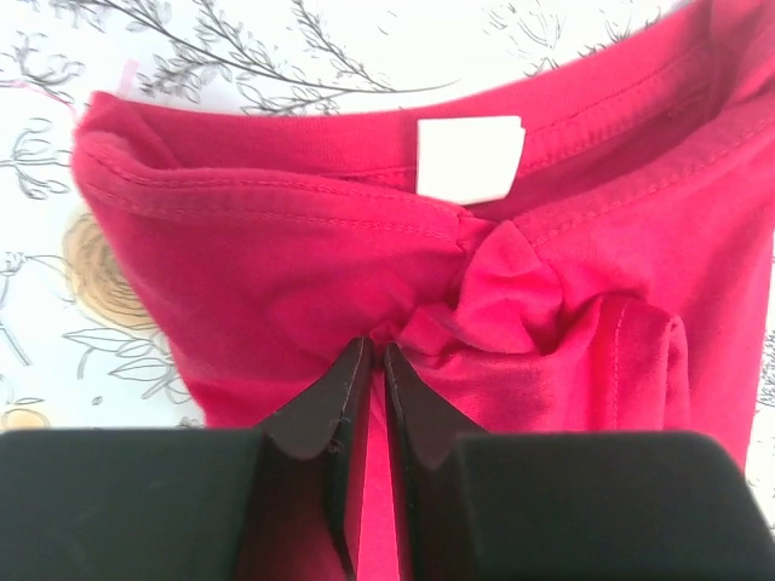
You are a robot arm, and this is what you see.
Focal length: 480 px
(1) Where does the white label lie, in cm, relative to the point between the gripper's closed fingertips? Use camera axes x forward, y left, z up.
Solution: (-1.9, -2.6, 5.6)
